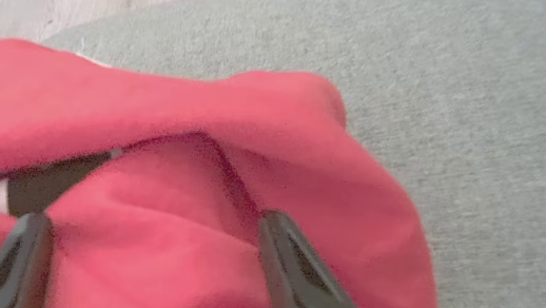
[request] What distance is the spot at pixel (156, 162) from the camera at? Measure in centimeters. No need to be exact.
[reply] approximately 11 cm
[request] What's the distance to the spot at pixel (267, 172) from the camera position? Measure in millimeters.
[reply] approximately 117 mm
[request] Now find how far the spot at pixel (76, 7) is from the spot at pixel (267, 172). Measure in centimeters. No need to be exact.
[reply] approximately 99 cm
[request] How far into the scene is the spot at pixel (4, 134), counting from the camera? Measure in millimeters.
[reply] approximately 98 mm
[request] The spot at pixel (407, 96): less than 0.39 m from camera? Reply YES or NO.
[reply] YES
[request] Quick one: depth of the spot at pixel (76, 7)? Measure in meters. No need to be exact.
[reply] approximately 0.98 m
